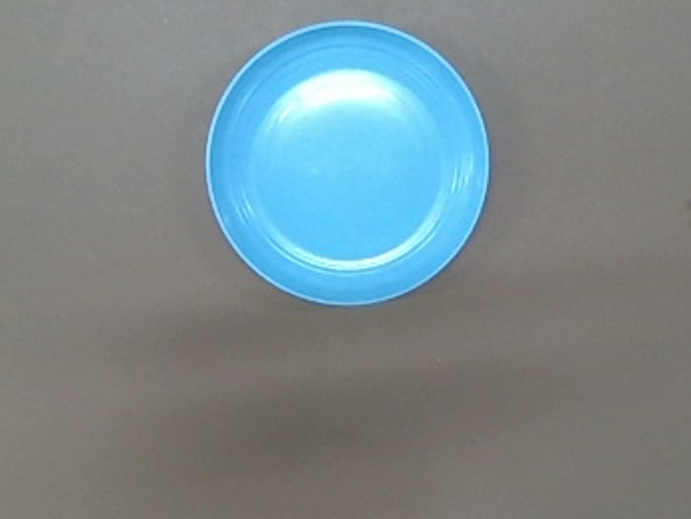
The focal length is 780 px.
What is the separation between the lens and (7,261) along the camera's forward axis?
1.884ft

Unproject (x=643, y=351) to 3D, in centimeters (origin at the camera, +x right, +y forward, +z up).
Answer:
(22.9, 59.6, -7.1)

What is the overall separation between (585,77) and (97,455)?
467 millimetres

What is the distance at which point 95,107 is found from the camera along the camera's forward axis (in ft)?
1.824

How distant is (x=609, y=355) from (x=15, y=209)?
0.461 meters

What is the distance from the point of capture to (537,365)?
59.7cm

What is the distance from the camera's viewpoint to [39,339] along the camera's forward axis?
1.920 feet

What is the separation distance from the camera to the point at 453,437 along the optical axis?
606mm

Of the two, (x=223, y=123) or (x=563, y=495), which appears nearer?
(x=223, y=123)

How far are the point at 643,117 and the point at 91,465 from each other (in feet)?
1.626

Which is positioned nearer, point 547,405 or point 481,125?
point 481,125

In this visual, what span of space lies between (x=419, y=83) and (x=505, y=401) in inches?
9.87

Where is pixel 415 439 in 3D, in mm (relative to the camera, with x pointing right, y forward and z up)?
(55, 605, -141)

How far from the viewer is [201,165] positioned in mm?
565

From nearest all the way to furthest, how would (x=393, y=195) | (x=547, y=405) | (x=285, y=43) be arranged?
(x=285, y=43)
(x=393, y=195)
(x=547, y=405)

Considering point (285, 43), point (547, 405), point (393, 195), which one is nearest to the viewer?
point (285, 43)

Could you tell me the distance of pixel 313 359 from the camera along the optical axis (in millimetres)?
593

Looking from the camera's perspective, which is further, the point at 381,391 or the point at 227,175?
the point at 381,391

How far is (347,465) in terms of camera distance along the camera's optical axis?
1.995ft

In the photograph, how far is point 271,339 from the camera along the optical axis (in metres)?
0.589

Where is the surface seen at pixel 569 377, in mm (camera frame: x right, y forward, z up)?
(173, 599, -91)

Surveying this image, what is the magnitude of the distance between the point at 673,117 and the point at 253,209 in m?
0.312

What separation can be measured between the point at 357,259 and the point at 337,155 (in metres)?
0.077
